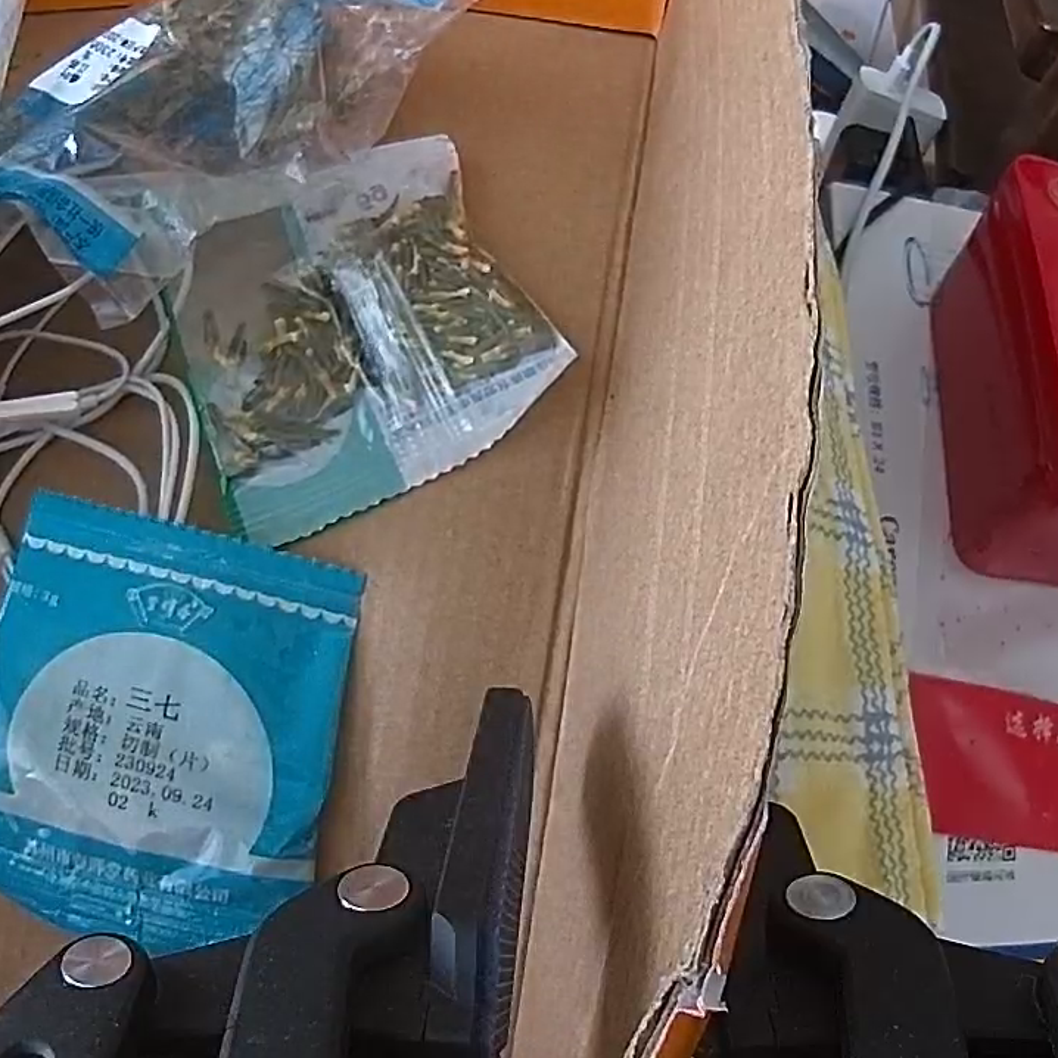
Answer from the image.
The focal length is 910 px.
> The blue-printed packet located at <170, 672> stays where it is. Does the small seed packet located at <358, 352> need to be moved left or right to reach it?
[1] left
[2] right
1
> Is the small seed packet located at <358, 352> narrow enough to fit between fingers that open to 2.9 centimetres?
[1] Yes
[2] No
2
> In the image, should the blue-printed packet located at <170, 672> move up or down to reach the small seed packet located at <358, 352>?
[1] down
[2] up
2
